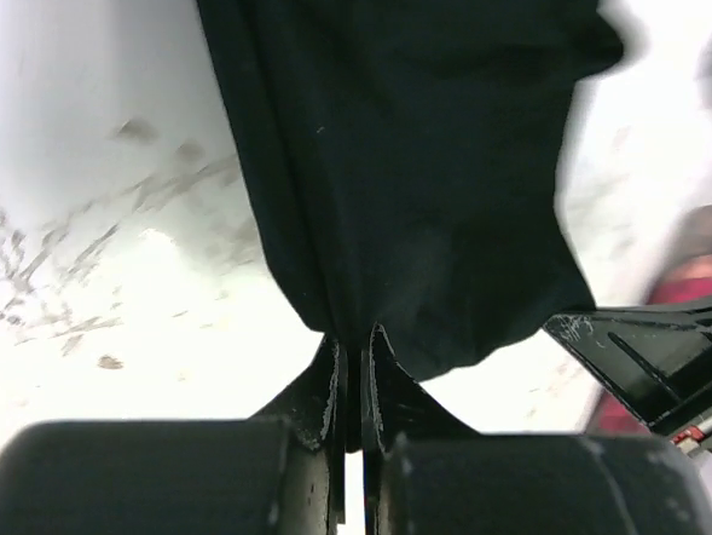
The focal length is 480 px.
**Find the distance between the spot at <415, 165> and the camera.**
24.7 cm.

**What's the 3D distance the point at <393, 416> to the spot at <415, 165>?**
18.8 cm.

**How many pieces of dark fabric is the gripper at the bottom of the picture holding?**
It is holding one piece of dark fabric.

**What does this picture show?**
A black gripper pinches a piece of dark cloth above a pale surface with dark marks, with another black gripper-like part and something blurry and reddish at the right.

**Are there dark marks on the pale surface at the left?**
Yes, there are dark smudges and specks on it.

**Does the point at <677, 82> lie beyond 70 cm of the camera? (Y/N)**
N.

